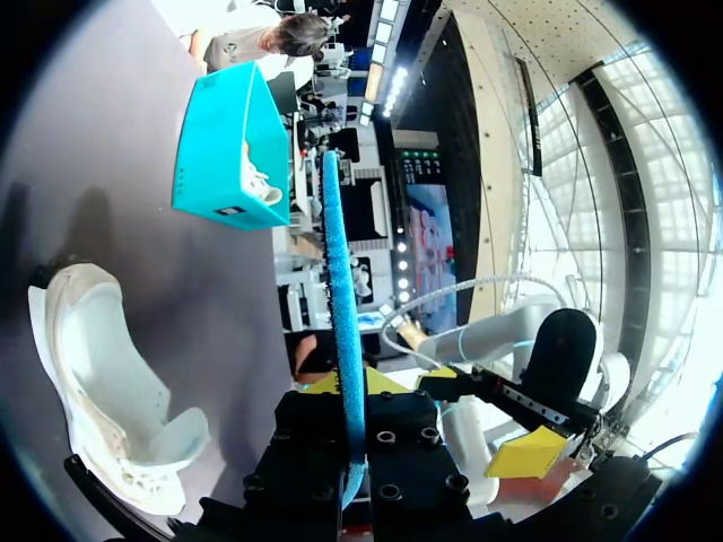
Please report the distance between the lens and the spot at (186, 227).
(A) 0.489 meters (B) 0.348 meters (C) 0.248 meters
(B) 0.348 meters
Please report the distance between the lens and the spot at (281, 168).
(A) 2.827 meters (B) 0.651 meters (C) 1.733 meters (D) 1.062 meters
(B) 0.651 meters
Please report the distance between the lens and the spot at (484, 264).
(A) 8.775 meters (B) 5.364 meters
(B) 5.364 meters
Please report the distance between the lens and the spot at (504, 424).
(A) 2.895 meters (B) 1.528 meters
(B) 1.528 meters
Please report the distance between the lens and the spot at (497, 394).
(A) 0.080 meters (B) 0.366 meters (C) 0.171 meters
(C) 0.171 meters
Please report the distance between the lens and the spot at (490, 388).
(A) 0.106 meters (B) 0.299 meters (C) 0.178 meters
(C) 0.178 meters
